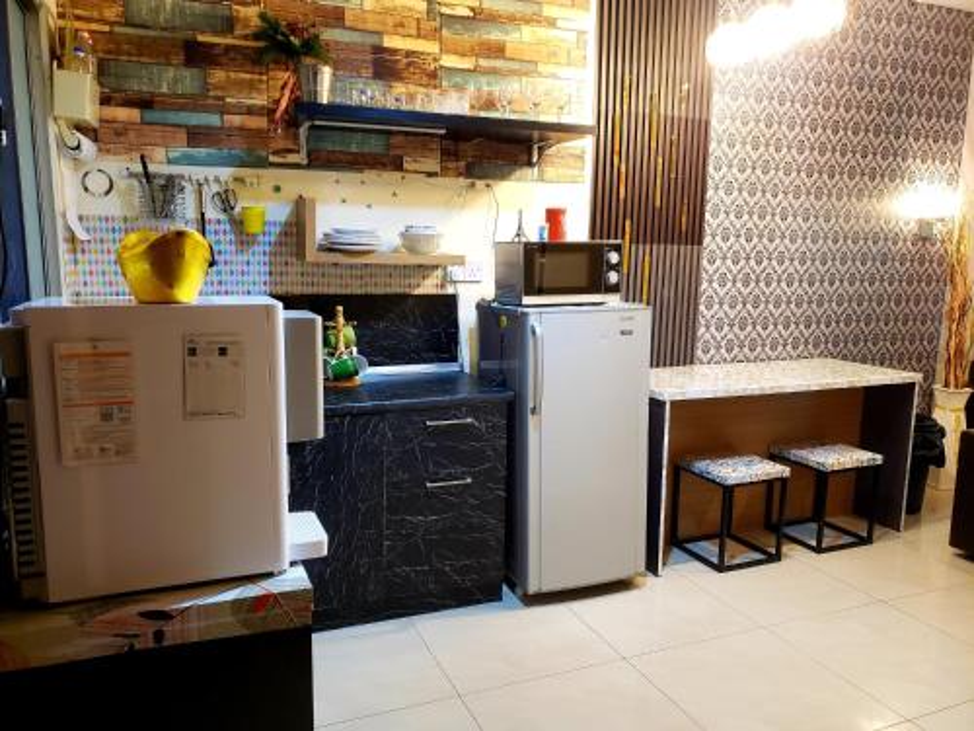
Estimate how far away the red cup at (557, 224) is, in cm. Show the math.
Opposite edges: (555, 207), (555, 241)
True size ≈ 16.1 cm
Size in pixels = 241 - 207 = 34 px
Focal length ≈ 740 px
Distance from the camera = focal length × true size / size in pixels = 740 × 16.1 / 34 = 350.4 cm
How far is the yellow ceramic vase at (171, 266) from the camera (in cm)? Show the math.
Opposite edges: (117, 261), (214, 261)
True size ≈ 17.9 cm
Size in pixels = 214 - 117 = 97 px
Distance from the camera = focal length × true size / size in pixels = 740 × 17.9 / 97 = 136.6 cm
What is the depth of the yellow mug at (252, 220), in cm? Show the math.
Opposite edges: (252, 205), (252, 236)
True size ≈ 13.2 cm
Size in pixels = 236 - 205 = 31 px
Distance from the camera = focal length × true size / size in pixels = 740 × 13.2 / 31 = 315.1 cm
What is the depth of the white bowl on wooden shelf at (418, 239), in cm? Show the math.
Opposite edges: (400, 238), (441, 238)
True size ≈ 18.4 cm
Size in pixels = 441 - 400 = 41 px
Distance from the camera = focal length × true size / size in pixels = 740 × 18.4 / 41 = 332.1 cm
